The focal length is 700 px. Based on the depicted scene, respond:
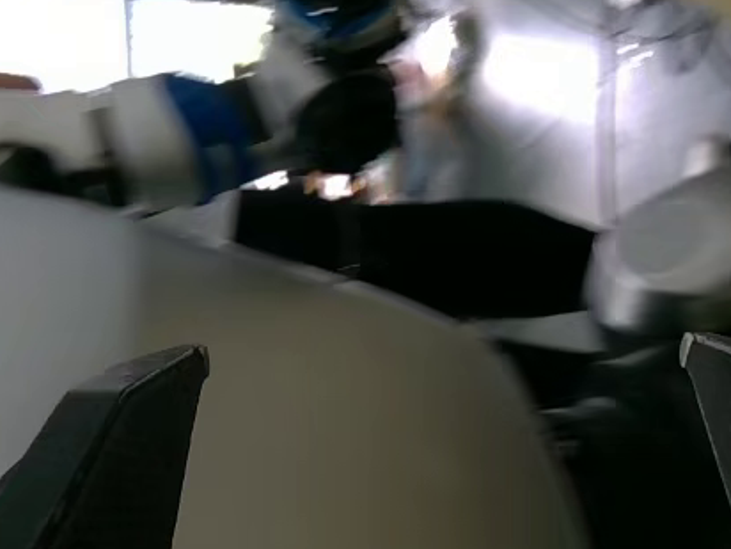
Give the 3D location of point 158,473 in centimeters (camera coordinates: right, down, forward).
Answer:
(-2.5, 2.4, 8.5)

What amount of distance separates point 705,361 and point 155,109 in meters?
0.28

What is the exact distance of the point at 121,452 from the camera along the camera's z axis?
0.07m

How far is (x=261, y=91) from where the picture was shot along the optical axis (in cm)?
35.1

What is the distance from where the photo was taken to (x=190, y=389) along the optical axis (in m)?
0.10

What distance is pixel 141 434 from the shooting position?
0.08 m

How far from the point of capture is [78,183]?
1.046ft

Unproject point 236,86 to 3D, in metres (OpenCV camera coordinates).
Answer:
(-0.064, -0.093, 0.349)

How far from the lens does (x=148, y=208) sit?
342 millimetres

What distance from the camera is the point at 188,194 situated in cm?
34.5

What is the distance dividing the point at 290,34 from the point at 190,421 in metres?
0.28

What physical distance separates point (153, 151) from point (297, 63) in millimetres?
84

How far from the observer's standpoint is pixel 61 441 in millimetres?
72

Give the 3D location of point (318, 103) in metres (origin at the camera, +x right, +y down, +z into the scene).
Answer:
(-0.023, -0.084, 0.347)

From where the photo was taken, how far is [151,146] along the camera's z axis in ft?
1.06
